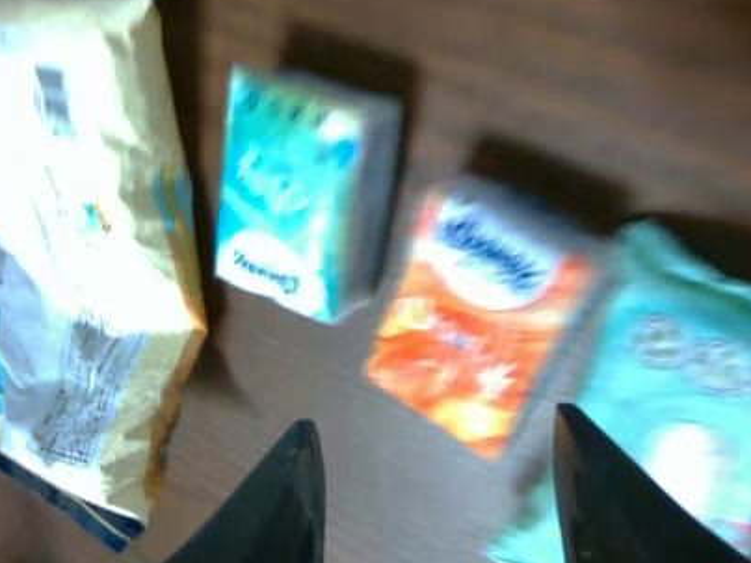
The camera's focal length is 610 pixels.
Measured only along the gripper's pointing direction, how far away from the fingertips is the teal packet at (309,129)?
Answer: Approximately 10.3 cm
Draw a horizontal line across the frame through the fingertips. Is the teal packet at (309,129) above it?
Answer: Yes
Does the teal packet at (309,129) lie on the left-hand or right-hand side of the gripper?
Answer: Left
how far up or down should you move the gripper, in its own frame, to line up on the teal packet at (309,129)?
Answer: 2.8 cm up
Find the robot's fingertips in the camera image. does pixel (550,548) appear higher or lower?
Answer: Lower
